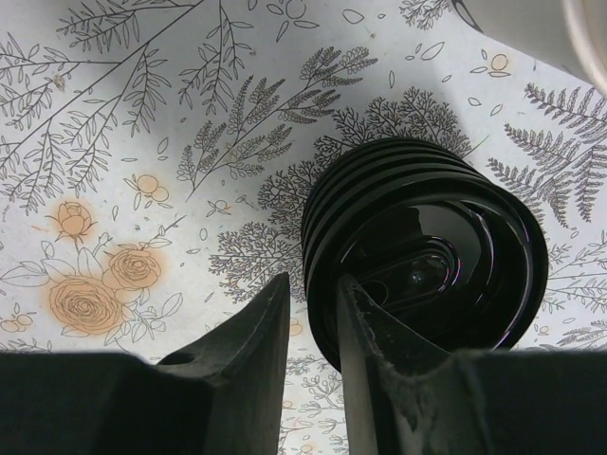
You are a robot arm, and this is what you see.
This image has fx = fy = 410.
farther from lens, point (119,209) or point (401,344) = point (119,209)
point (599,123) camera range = 20.0 centimeters
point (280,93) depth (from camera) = 18.6 centimeters
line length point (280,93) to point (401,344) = 13.7 centimeters
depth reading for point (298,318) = 25.0 centimeters
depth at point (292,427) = 30.1 centimeters
